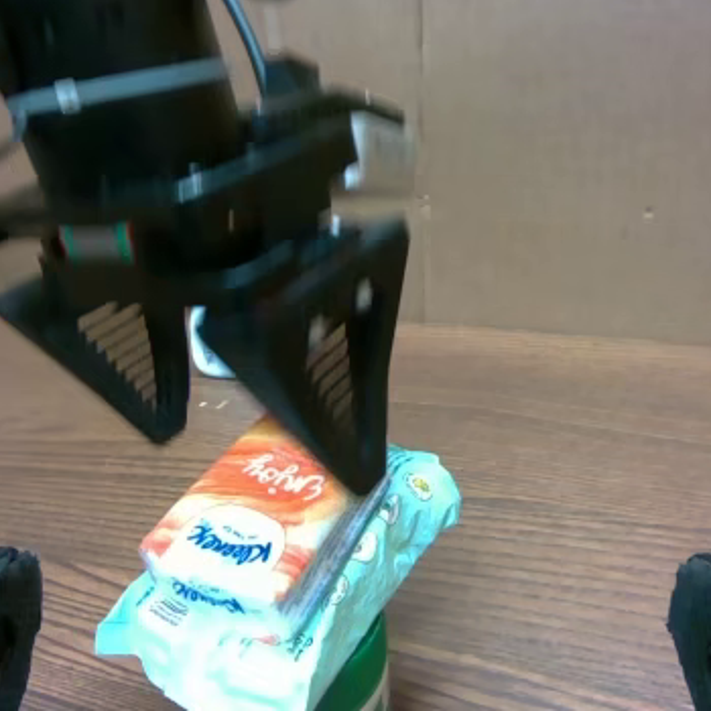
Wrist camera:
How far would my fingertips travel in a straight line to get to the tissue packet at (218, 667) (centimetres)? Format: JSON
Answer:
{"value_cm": 10.5}
